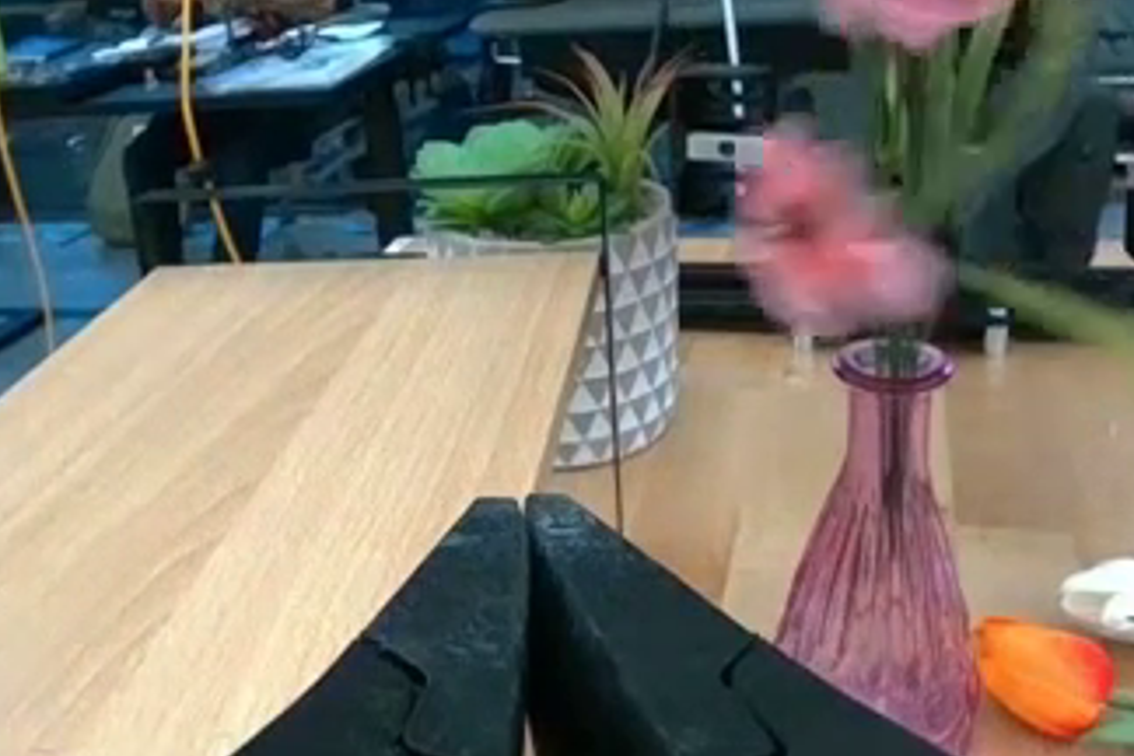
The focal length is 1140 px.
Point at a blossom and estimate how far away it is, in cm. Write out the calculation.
Location: (1048, 670)
Endpoints: (1030, 724), (1051, 632)
Span in pixels = √((1051 − 1030)² + (724 − 632)²) = 94 px
Actual span ≈ 3.2 cm
Depth = focal length × actual span / span in pixels = 1140 × 3.2 / 94 = 38.8 cm
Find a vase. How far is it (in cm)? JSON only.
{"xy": [876, 607], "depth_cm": 36.5}
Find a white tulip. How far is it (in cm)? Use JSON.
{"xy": [1125, 593], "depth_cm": 40.7}
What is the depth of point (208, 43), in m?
2.543
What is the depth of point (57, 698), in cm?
24.1
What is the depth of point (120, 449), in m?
0.348
